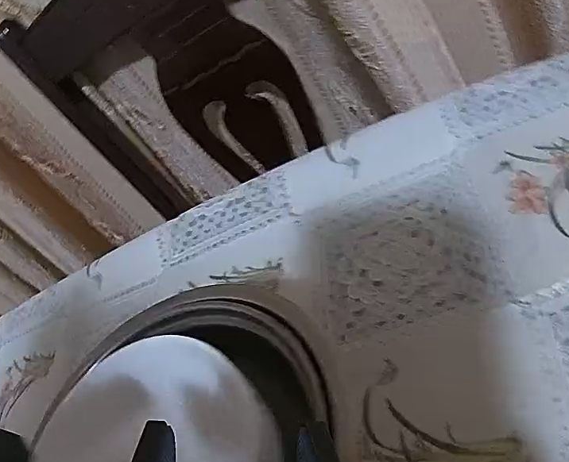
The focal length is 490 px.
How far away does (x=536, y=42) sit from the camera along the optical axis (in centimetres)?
47.1

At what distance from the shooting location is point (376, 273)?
23.0 centimetres

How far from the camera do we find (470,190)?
0.23 m

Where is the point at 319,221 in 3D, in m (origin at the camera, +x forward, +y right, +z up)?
(0.275, 0.020, 0.006)

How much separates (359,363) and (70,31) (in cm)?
51.4

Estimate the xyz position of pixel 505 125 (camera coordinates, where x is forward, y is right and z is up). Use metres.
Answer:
(0.247, 0.121, 0.062)

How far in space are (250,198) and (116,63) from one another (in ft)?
1.28

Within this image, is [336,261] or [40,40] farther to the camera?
[40,40]

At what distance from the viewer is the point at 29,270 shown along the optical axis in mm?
725

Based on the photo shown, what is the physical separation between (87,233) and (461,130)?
0.61m

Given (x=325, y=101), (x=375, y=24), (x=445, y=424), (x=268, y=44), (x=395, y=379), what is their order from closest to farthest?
(x=445, y=424), (x=395, y=379), (x=375, y=24), (x=268, y=44), (x=325, y=101)

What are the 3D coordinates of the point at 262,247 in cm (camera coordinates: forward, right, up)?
(28.7, -1.3, -1.0)

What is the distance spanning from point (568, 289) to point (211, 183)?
1.973 feet

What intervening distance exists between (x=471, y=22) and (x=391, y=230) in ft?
0.89

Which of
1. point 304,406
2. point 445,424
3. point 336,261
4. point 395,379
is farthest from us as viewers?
point 336,261

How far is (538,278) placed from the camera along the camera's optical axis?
0.597ft

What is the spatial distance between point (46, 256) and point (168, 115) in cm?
28.6

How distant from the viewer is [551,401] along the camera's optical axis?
0.15m

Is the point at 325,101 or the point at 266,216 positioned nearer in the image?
the point at 266,216

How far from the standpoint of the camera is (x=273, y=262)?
27.4 centimetres

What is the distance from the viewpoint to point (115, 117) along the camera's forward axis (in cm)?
62.9

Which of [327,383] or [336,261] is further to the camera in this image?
[336,261]

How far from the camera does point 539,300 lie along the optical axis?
175 mm
